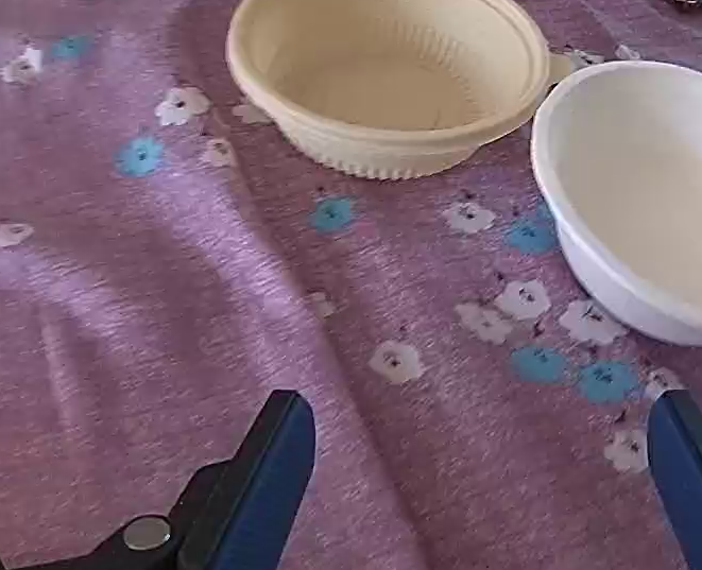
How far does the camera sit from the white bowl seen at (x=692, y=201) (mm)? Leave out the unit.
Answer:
278
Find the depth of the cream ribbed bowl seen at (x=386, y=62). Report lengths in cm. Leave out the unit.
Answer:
33.5
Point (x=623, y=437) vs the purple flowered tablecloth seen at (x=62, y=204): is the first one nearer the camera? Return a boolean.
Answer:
true
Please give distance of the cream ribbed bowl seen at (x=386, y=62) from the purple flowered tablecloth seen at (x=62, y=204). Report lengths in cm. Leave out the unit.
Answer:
18.2
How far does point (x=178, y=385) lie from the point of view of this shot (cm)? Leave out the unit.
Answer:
22.9
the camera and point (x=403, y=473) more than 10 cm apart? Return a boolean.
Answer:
true
